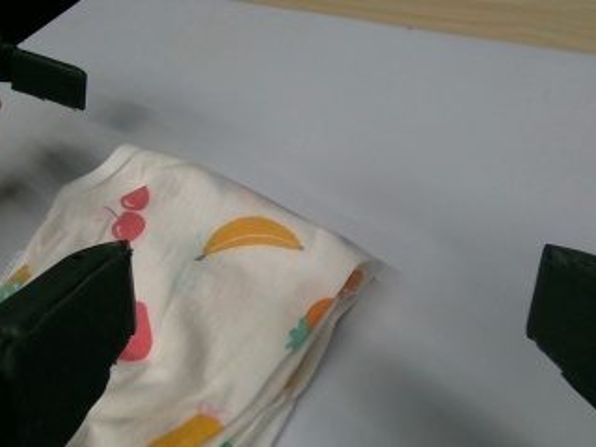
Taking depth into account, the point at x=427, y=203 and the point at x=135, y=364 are 14cm apart.
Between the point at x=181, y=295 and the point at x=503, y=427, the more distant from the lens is the point at x=181, y=295.
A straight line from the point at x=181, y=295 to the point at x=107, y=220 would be 5cm long.
